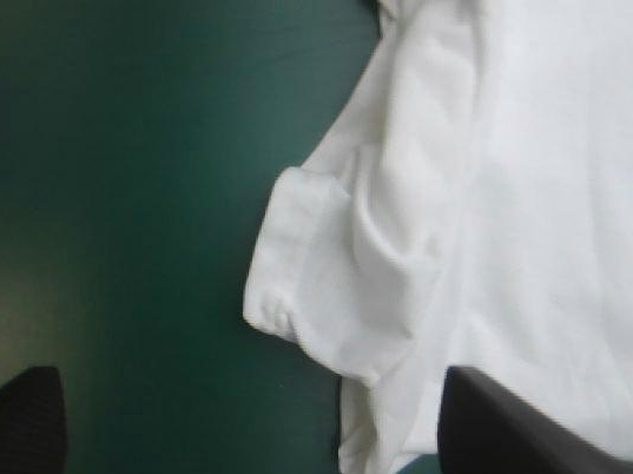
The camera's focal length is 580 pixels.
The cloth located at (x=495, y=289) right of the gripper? yes
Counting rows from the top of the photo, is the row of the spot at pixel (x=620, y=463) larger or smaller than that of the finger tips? larger
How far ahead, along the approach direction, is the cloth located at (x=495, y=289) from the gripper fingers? approx. 0.123 m
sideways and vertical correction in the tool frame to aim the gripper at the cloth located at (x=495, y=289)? 0.102 m right and 0.029 m down
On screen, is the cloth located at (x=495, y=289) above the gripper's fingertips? yes
